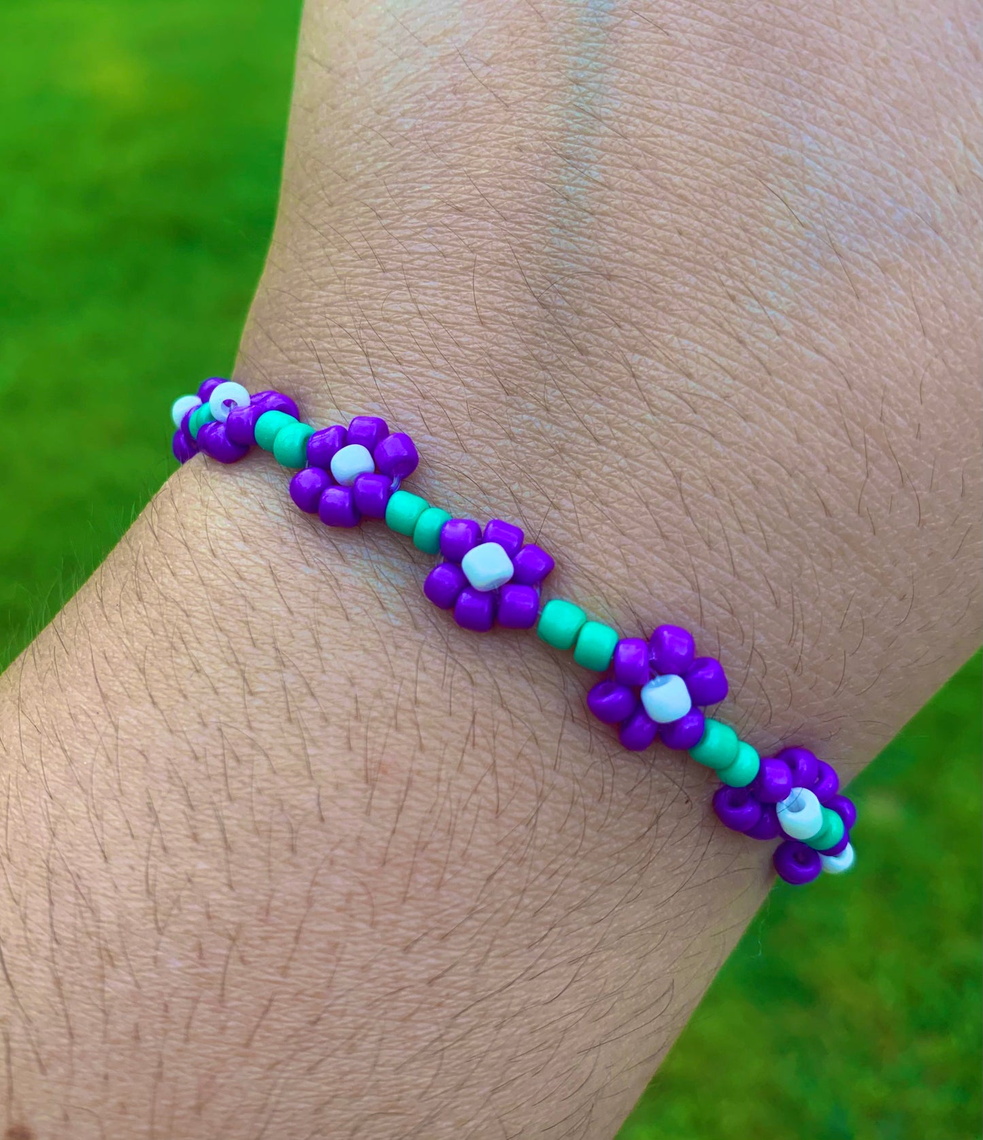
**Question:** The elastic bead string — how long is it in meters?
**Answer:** Estimated 0.060 meters.

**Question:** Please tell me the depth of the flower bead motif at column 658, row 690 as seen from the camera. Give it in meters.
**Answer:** Roughly 0.113 meters.

